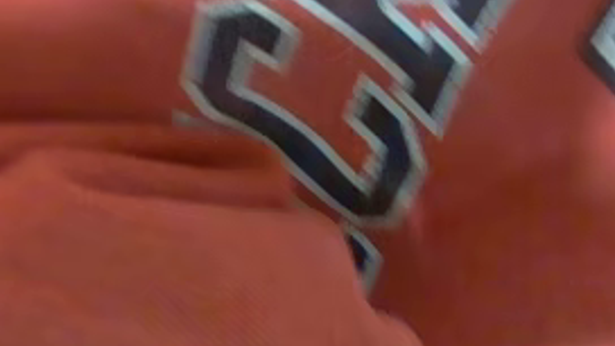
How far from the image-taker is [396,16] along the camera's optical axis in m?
0.104

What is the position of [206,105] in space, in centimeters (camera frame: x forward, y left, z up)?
(10.2, 1.4, 0.9)

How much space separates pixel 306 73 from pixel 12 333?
0.053m

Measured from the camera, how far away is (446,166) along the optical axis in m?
0.116

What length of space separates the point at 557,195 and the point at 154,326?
2.64 inches

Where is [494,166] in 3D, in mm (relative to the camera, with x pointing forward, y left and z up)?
(117, -28, 1)

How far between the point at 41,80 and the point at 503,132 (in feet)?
0.221

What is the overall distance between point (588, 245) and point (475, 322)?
0.020 m

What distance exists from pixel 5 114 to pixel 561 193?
3.23 inches

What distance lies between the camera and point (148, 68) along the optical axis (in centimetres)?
9.8

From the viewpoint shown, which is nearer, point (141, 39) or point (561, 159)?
point (141, 39)

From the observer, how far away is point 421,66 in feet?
0.356

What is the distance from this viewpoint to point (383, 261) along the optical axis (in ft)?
0.392

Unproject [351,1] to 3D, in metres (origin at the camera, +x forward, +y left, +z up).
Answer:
(0.101, -0.005, 0.022)

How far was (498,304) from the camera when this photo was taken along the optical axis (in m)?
0.117

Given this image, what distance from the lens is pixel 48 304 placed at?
0.079m

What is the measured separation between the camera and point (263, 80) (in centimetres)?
10.3

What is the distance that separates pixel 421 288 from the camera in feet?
0.392

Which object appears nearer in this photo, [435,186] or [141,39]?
[141,39]

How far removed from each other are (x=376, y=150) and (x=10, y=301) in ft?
0.189
